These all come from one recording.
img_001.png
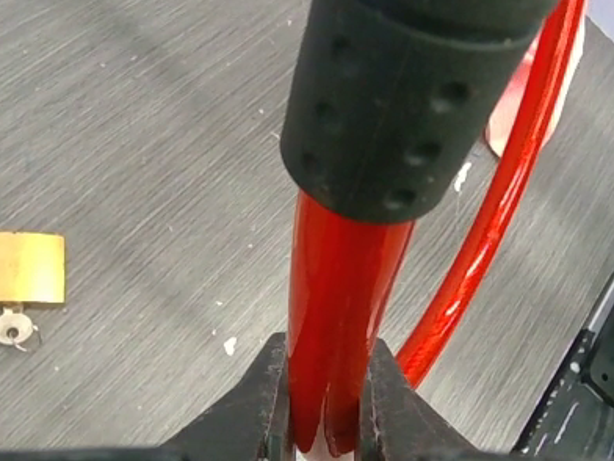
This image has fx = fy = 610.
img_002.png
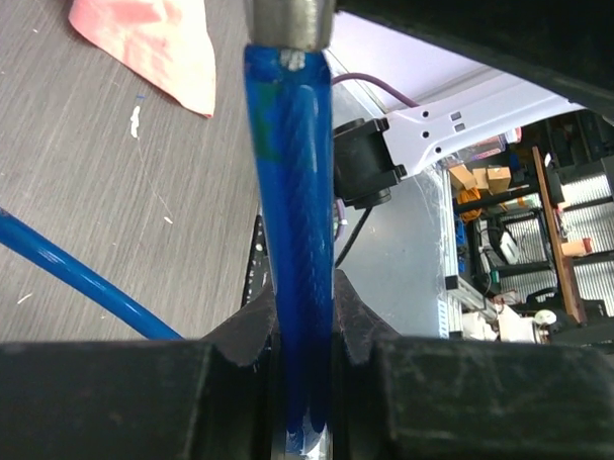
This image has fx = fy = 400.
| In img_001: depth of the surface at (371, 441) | 83 mm |
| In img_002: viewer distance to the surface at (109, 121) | 330 mm |
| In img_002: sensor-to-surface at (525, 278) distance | 3729 mm |
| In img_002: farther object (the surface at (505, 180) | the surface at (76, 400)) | the surface at (505, 180) |
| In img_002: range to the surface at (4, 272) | 250 mm |
